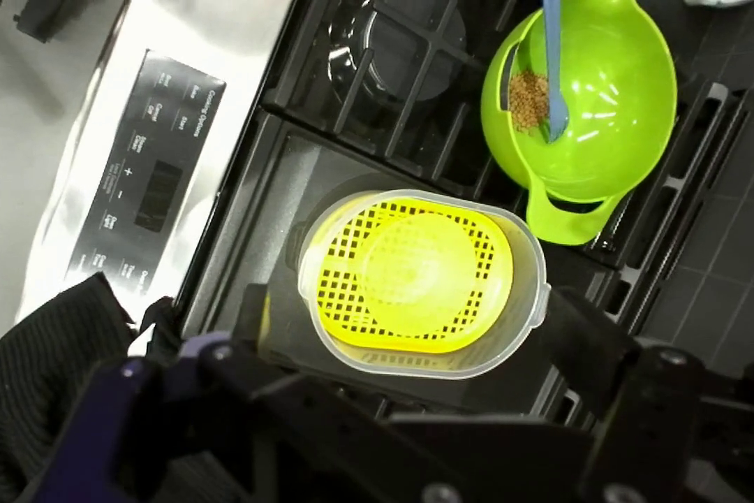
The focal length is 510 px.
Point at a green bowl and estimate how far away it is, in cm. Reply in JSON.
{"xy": [585, 168], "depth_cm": 52.5}
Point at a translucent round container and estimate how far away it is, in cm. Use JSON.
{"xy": [424, 288], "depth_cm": 53.1}
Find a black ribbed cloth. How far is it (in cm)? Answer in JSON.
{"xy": [73, 334], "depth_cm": 46.6}
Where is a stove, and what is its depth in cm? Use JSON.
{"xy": [260, 123], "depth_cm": 47.2}
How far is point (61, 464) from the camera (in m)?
0.082
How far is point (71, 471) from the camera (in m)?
0.081
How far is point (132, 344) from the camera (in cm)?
47.7
